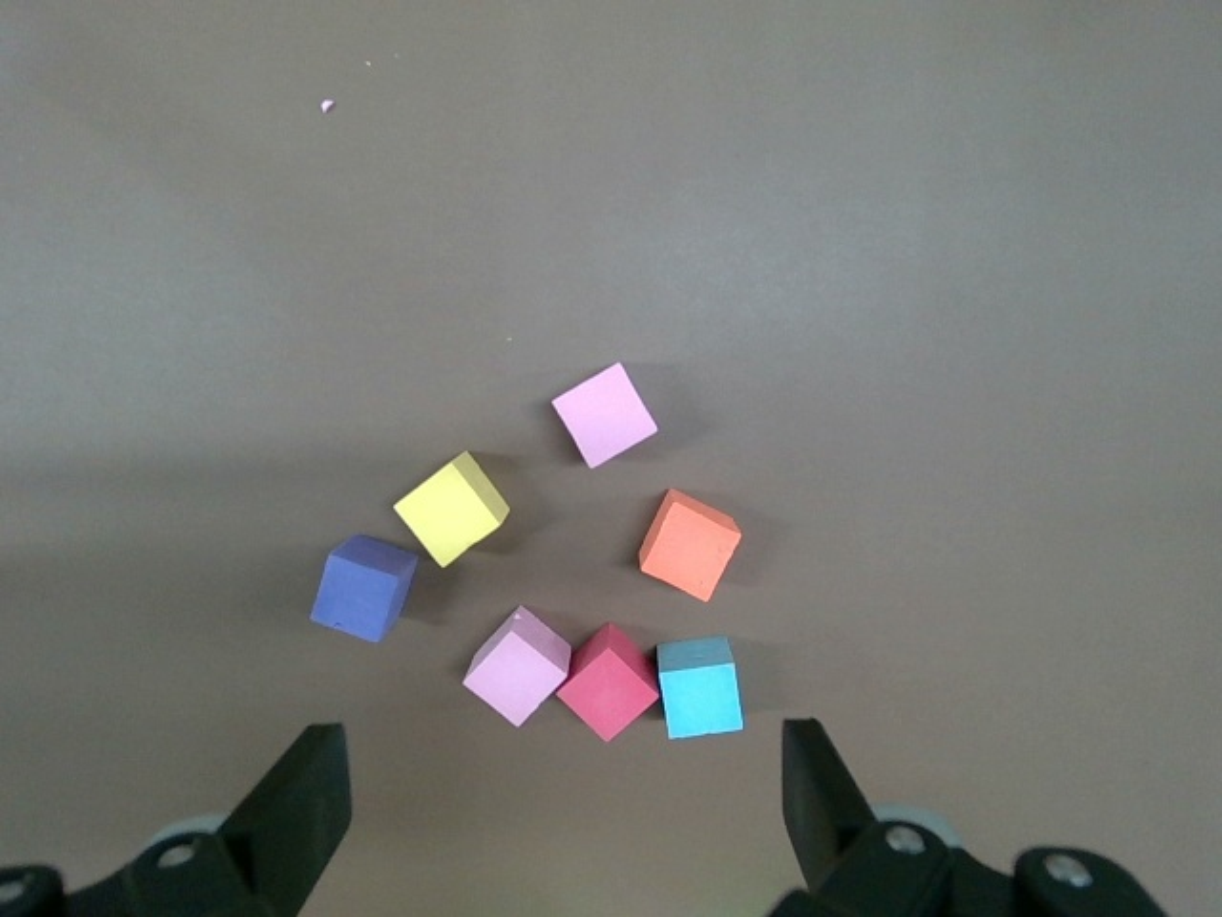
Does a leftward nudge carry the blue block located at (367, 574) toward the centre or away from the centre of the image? Away from the centre
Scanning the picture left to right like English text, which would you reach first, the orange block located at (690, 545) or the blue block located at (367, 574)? The blue block
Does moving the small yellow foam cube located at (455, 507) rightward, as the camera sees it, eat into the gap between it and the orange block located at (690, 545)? Yes
